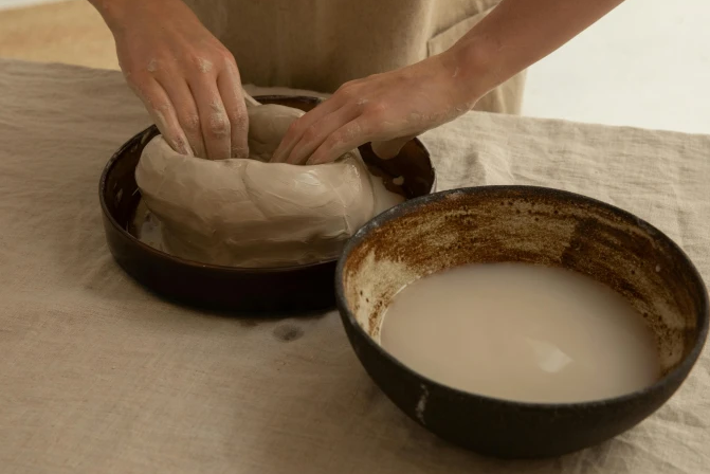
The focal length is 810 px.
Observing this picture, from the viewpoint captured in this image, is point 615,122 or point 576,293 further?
point 615,122

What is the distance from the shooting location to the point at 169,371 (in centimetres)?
64

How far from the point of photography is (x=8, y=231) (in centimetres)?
80

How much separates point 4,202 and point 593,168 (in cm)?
63

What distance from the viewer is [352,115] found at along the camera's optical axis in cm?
74

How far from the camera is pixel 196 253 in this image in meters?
0.75

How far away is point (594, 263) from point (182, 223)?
36cm

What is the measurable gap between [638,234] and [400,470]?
0.26 m

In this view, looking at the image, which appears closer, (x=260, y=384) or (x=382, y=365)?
(x=382, y=365)

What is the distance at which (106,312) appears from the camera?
70 cm

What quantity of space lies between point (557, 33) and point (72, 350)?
505 millimetres

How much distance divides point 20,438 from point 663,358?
47 centimetres

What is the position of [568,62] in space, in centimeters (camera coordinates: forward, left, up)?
(226, -60, 49)

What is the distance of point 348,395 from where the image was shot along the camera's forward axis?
0.62 metres

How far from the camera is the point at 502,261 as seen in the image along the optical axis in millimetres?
705

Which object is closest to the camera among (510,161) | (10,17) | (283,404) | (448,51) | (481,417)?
(481,417)

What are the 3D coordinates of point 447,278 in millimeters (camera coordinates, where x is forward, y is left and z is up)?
(689, -78, -36)

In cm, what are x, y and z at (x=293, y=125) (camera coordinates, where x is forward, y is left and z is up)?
(75, 6, 10)

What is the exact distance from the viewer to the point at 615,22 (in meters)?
2.41

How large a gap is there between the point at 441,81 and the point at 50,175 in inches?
17.5

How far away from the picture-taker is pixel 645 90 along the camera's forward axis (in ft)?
6.87

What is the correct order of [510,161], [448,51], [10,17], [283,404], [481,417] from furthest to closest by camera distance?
[10,17], [510,161], [448,51], [283,404], [481,417]

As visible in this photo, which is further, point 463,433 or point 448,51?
point 448,51
